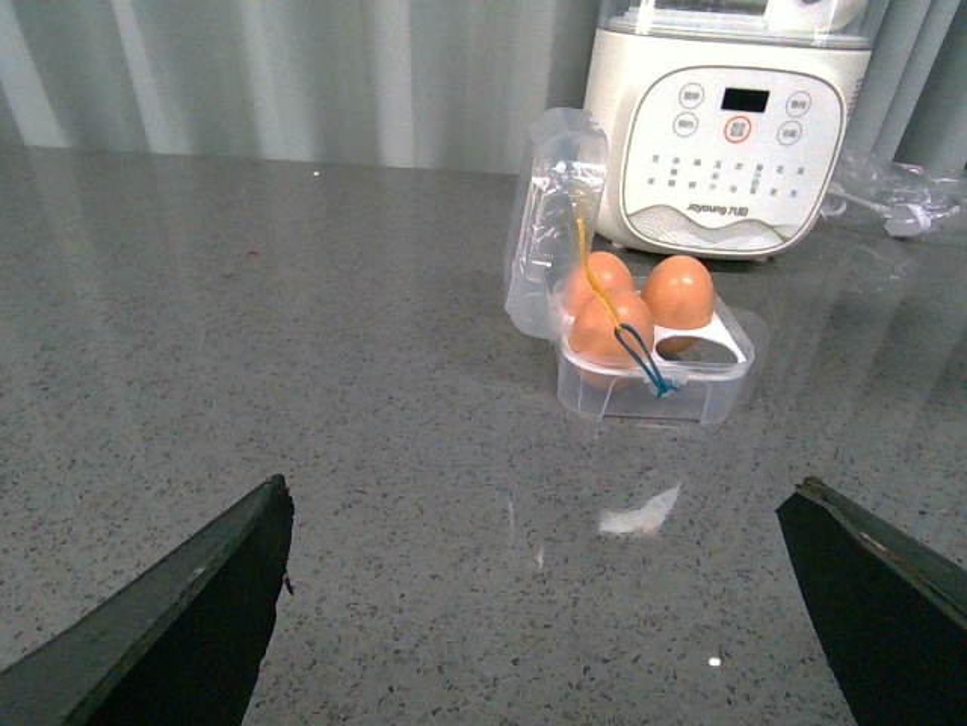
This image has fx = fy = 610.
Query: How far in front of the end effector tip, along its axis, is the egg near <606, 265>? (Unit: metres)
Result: Approximately 0.245 metres.
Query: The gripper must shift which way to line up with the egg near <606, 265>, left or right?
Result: Right!
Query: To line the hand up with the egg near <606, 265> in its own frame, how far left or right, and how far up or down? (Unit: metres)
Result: Right: 0.061 metres, down: 0.048 metres.
